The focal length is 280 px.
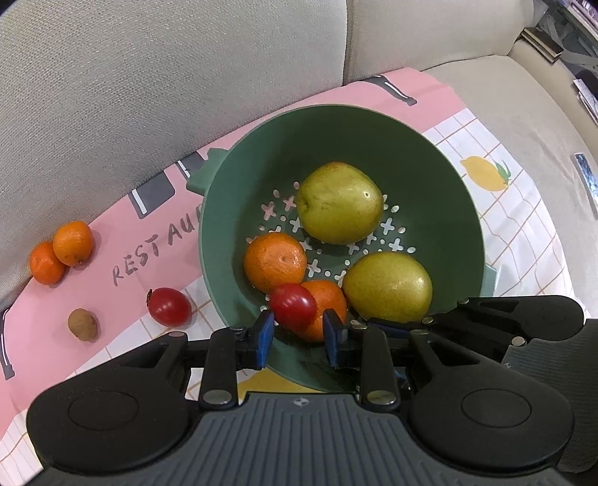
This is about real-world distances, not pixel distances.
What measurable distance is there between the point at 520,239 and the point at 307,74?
1.022 ft

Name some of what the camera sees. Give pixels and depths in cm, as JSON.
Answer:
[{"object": "red cherry tomato", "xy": [293, 305], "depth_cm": 15.0}, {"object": "green colander", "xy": [261, 164], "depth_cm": 19.8}, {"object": "small brown fruit", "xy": [83, 323], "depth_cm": 17.2}]

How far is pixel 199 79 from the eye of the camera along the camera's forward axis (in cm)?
20.4

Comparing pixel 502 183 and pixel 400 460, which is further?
pixel 502 183

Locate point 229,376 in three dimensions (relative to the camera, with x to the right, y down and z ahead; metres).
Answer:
(-0.020, 0.036, 0.070)

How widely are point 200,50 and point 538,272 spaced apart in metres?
0.427

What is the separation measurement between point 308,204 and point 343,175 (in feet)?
0.107

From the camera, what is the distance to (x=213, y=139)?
0.261 meters

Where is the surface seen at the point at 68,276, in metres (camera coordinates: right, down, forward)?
(-0.230, 0.027, 0.203)

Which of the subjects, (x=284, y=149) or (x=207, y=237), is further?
(x=284, y=149)

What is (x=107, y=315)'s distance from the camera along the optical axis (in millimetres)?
195

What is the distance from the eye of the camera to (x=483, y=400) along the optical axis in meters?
0.049

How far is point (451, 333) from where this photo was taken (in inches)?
5.36

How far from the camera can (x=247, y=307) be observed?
0.590ft

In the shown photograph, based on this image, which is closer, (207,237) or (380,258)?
(207,237)

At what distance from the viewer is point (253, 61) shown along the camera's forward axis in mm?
223

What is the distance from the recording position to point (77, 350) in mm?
180

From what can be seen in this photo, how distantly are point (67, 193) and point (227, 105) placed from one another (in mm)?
177
